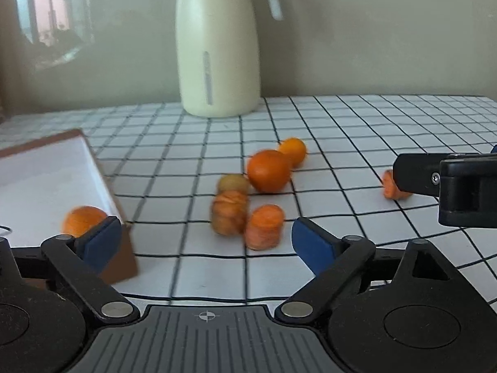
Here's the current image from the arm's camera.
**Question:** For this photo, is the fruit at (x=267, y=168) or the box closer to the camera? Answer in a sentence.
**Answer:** For the fruit at (x=267, y=168) versus the box, closer to the camera is the fruit.

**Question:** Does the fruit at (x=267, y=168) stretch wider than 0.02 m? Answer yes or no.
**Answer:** yes

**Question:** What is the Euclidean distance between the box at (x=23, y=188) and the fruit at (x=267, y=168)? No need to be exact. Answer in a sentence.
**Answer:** The 3D distance between the box at (x=23, y=188) and the fruit at (x=267, y=168) comes to 0.27 m.

